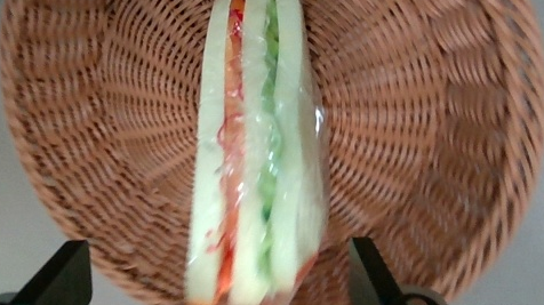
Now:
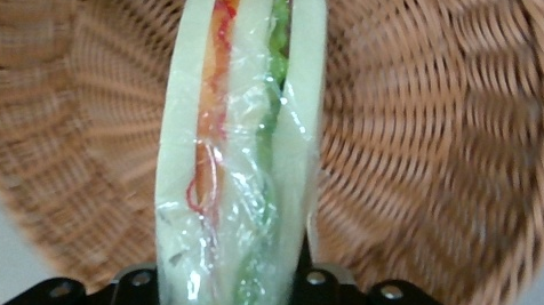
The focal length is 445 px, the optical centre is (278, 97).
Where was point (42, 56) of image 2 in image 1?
[74, 69]
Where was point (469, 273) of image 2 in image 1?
[456, 239]
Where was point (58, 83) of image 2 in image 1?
[88, 93]
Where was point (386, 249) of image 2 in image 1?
[385, 228]
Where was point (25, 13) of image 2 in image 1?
[61, 31]
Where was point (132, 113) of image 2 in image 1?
[154, 117]
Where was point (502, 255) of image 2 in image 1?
[482, 220]
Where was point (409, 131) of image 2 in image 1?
[400, 121]
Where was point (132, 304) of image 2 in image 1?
on the gripper
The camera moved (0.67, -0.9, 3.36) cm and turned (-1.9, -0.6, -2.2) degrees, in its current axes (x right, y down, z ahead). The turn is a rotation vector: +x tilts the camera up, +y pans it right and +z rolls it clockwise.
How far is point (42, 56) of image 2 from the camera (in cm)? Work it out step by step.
In image 1: (74, 69)
Lens distortion: small
Corrected for the turn = (74, 69) rotated by (1.9, 0.6, 2.2) degrees = (81, 47)
Shift in x = 81 - 42 = 39 px
Pixels from centre = 81 - 278 = -197 px
Depth = (focal length * move right - pixels from centre * move ahead) / shift = (445 * 0.67 - (-197) * 3.36) / 39 = (298.15 - (-661.92)) / 39 = 960.07 / 39 = 24.6 cm
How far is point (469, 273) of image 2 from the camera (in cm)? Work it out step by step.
In image 1: (456, 239)
Lens distortion: small
Corrected for the turn = (456, 239) rotated by (1.9, 0.6, 2.2) degrees = (454, 230)
Shift in y = 230 - 273 = -43 px
Pixels from centre = 230 - 97 = 133 px
Depth = (focal length * move down - pixels from centre * move ahead) / shift = (445 * (-0.9) - 133 * 3.36) / (-43) = (-400.5 - 446.88) / (-43) = -847.38 / (-43) = 19.7 cm
